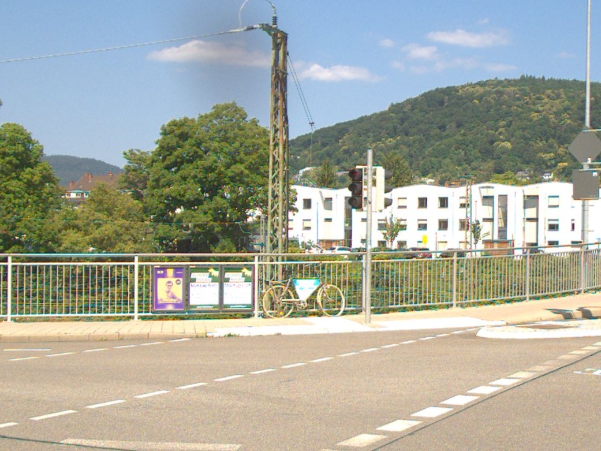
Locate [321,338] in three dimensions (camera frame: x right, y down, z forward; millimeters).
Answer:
(375, 1862, 16099)

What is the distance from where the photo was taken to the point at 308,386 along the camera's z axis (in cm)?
1034

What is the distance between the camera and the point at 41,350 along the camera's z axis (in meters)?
15.0

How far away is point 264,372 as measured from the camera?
38.3ft

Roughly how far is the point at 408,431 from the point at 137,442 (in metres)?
2.18

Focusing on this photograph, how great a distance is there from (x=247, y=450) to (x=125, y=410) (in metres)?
2.14

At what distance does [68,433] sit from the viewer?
7939 mm

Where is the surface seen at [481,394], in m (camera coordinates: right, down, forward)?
(1.87, 1.67, 9.49)

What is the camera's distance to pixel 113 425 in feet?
26.9

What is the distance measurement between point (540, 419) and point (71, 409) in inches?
174

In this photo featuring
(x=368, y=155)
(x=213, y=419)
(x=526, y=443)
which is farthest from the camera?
(x=368, y=155)

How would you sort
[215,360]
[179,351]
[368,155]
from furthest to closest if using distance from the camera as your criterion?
[368,155], [179,351], [215,360]

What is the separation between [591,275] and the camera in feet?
81.7

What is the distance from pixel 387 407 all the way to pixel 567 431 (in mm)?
1932

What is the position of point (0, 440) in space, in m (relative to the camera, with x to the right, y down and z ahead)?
(-2.40, 1.65, 7.79)

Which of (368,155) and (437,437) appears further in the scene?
(368,155)

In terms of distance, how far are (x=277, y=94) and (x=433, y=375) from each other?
1955 cm

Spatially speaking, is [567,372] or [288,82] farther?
[288,82]

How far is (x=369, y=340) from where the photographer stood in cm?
1550

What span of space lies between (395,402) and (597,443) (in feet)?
8.65

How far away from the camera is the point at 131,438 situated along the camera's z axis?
768cm

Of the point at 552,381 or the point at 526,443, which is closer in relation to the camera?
the point at 526,443

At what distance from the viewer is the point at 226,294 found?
19.7 metres
